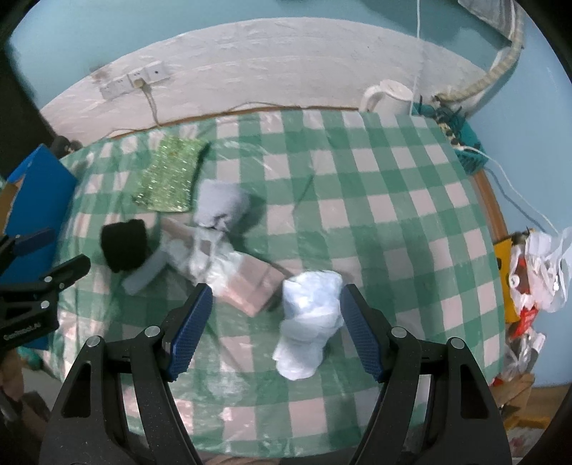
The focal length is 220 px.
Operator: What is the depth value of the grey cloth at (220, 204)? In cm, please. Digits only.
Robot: 19.7
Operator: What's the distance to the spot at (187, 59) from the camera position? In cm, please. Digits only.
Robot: 54.9
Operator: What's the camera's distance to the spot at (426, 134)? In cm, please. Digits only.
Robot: 25.8
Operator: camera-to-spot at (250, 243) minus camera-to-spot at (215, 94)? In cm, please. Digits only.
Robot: -48.4
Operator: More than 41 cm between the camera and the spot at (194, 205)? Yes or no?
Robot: no
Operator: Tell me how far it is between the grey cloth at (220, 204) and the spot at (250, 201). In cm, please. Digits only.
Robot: 5.5
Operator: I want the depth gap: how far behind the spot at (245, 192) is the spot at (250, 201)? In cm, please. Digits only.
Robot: 3.4
